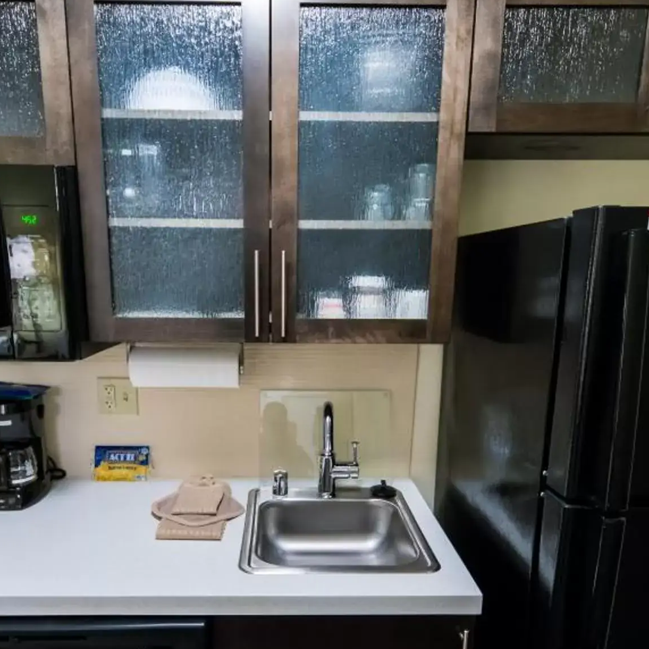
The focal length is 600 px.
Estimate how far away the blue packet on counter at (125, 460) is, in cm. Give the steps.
Opposite edges: (93, 463), (150, 463)
Actual span ≈ 16.8 cm
Apparent span = 150 - 93 = 57 px
Depth = focal length * actual span / apparent span = 600 * 16.8 / 57 = 176.8 cm
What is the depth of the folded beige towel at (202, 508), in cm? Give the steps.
Opposite edges: (151, 508), (241, 508)
Actual span ≈ 22.8 cm
Apparent span = 241 - 151 = 90 px
Depth = focal length * actual span / apparent span = 600 * 22.8 / 90 = 152.0 cm
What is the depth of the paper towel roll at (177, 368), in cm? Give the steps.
Opposite edges: (127, 366), (240, 366)
Actual span ≈ 29.4 cm
Apparent span = 240 - 127 = 113 px
Depth = focal length * actual span / apparent span = 600 * 29.4 / 113 = 156.1 cm
